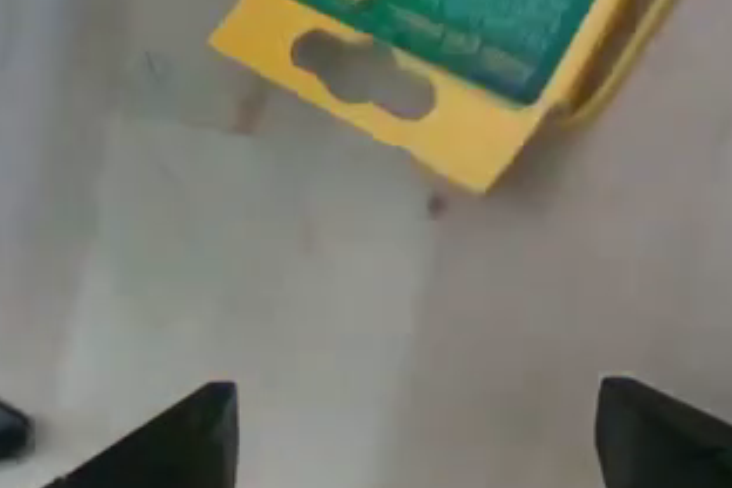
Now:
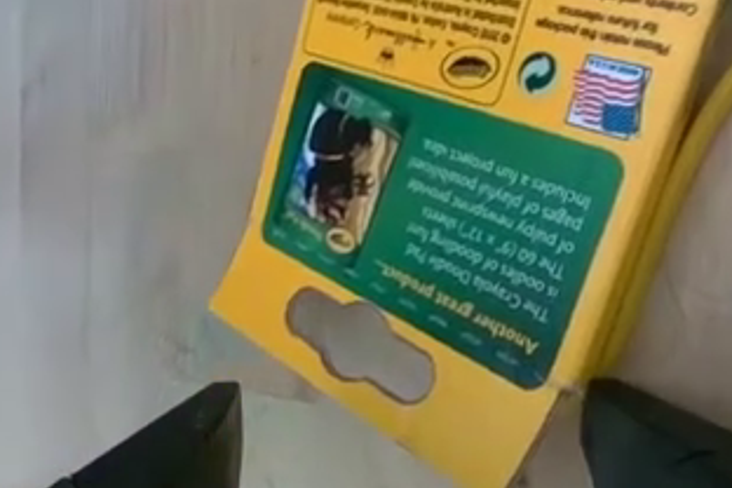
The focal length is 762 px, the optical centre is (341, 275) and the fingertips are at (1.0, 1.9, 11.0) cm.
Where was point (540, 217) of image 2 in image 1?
out of view
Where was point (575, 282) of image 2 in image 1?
[576, 19]
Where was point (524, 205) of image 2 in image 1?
out of view
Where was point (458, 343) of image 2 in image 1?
[461, 70]
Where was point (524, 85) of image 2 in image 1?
out of view
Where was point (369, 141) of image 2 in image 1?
out of view
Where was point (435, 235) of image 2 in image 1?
out of view
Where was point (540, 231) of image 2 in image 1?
out of view
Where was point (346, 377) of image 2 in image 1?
[350, 100]
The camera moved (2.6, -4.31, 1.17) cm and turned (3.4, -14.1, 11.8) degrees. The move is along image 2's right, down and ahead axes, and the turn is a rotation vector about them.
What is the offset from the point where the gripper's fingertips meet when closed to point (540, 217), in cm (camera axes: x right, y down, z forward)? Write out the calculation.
Same point in image 1: out of view, so can't triangulate
Estimated depth ≈ 10.0 cm
Right of the camera = (x - centre x) * depth / focal length = (540 - 341) * 10.0 / 762 = 2.6 cm
Down from the camera = (y - centre y) * depth / focal length = (217 - 275) * 10.0 / 762 = -0.8 cm
From the fingertips = (right, down, depth) - fingertips = (2.6, -0.8, 10.0) - (1.0, 1.9, 11.0) = (1.6, -2.7, -1.0) cm
Between the fingers? no
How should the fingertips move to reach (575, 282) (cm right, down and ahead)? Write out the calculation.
Same point in image 1: (576, 19)
Lens distortion: small
Without the rotation = (576, 19) rotated by (-3.4, 14.1, -11.8) degrees = (733, -22)
Disparity in y = -22 - 282 = -304 px
Pixels from centre = -22 - 275 = -297 px
Depth = (focal length * move down - pixels from centre * move ahead) / disparity = (762 * (-4.31) - (-297) * 1.17) / (-304) = (-3284.22 - (-347.49)) / (-304) = -2936.73 / (-304) = 9.7 cm
Right of the camera = (x - centre x) * depth / focal length = (575 - 341) * 9.7 / 762 = 3.0 cm
Down from the camera = (y - centre y) * depth / focal length = (282 - 275) * 9.7 / 762 = 0.1 cm
From the fingertips = (right, down, depth) - fingertips = (3.0, 0.1, 9.7) - (1.0, 1.9, 11.0) = (2.0, -1.8, -1.3) cm
Between the fingers? no
